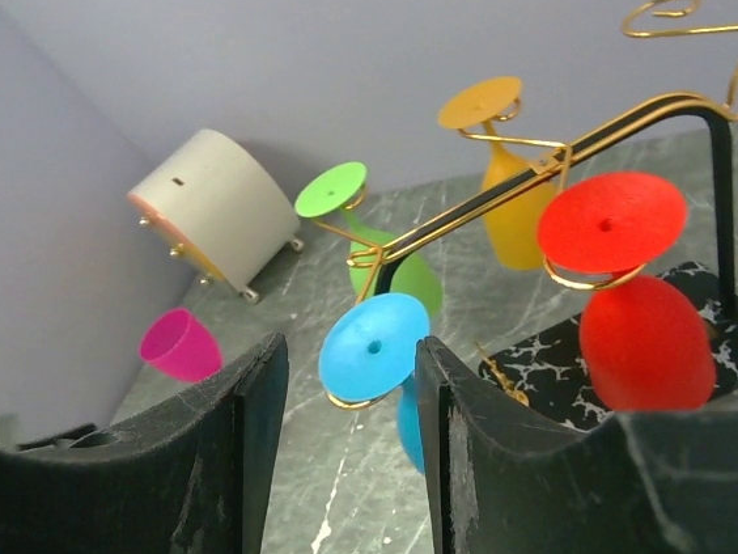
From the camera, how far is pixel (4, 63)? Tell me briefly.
The distance between the lens and pixel (4, 63) is 83.7 cm.
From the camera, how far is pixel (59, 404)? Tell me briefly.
The distance between the lens and pixel (59, 404) is 85.8 cm.
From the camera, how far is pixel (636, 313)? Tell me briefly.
The distance between the lens and pixel (636, 313) is 31.1 cm.
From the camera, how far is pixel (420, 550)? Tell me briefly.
The distance between the lens and pixel (420, 550) is 50.7 cm.
